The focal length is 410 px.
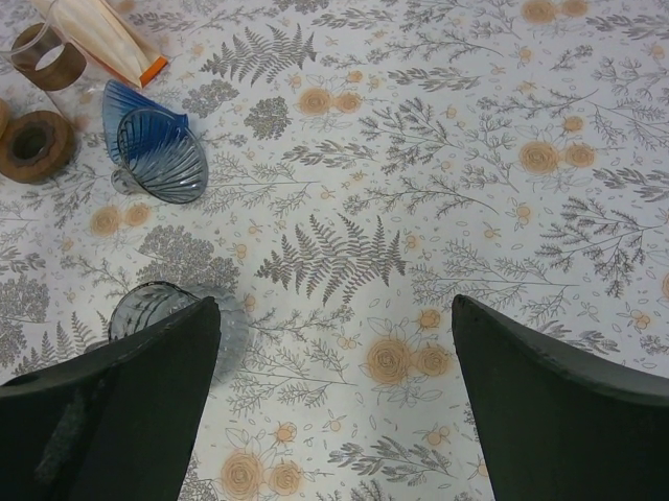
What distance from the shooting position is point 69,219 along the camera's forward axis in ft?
1.619

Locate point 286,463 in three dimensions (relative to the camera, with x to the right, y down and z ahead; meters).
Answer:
(-0.047, 0.192, 0.373)

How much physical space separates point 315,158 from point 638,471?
441 mm

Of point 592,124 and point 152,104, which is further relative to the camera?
point 152,104

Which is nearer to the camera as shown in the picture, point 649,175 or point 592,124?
point 649,175

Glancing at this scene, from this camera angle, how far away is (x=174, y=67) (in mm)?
547

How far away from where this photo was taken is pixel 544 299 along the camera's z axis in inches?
15.18

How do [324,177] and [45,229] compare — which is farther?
[45,229]

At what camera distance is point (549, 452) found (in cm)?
8.1

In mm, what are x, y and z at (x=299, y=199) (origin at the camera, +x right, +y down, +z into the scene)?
(-44, -61, 456)

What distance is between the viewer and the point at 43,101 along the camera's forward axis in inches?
22.10

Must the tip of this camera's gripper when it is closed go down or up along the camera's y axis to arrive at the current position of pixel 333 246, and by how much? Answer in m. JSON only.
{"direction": "up", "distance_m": 0.028}

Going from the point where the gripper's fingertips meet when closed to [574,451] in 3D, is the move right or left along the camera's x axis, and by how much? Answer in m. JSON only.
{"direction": "right", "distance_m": 0.044}

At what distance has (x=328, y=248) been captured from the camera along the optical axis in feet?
1.421

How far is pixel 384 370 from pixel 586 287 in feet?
0.679

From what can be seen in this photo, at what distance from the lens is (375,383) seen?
38.4 centimetres

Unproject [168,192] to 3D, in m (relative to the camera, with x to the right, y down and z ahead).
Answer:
(-0.195, -0.072, 0.468)

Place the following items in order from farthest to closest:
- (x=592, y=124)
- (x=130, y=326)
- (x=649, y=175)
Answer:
(x=592, y=124), (x=649, y=175), (x=130, y=326)

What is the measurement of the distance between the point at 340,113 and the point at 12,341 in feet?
1.491

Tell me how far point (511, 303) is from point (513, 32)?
33.0cm

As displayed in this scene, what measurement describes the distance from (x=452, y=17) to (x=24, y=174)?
56.0 centimetres

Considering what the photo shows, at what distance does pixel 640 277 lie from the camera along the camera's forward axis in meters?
0.379

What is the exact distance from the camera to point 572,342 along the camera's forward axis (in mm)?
370

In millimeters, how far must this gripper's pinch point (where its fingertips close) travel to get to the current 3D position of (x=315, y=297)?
271

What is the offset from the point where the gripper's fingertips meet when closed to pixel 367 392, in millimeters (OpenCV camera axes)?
(29, 110, 233)

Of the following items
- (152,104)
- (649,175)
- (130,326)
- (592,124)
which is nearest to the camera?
(130,326)

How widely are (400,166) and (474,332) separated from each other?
1.139ft
